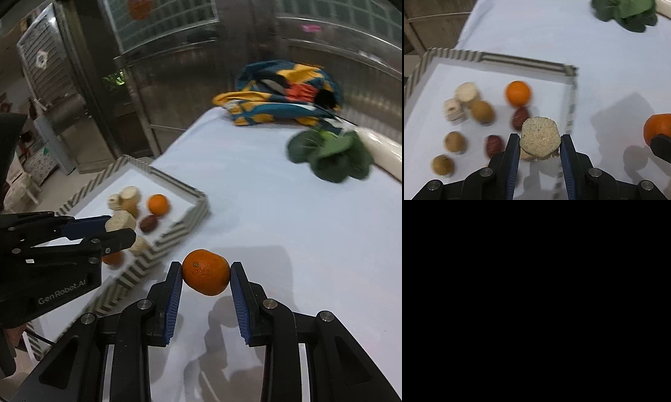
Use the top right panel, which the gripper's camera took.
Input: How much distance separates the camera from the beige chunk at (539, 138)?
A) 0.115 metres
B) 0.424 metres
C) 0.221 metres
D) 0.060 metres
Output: A)
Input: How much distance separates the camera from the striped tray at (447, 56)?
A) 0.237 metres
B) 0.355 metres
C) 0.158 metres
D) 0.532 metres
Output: A)
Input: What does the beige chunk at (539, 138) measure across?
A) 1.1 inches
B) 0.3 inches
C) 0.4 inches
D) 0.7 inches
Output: A)
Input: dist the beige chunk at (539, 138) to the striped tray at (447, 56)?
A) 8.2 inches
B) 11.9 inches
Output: A)
